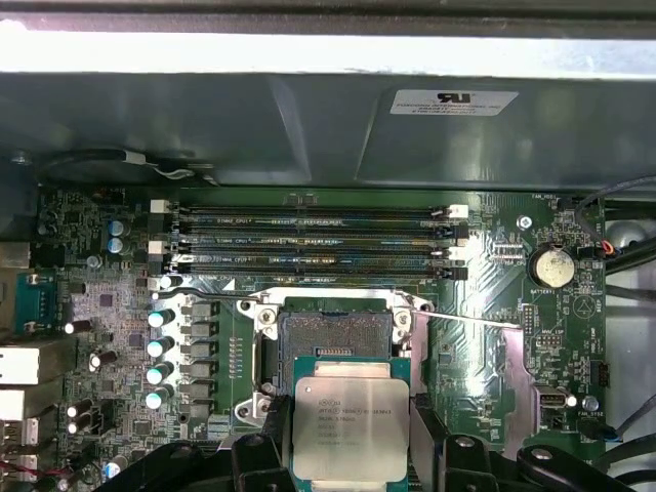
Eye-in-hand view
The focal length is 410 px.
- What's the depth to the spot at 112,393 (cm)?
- 21.4 cm
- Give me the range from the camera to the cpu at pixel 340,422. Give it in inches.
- 5.9 in
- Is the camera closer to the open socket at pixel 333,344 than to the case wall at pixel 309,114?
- no
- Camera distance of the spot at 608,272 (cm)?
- 22.6 cm
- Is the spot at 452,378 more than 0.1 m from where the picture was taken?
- yes
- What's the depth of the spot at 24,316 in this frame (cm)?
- 20.5 cm
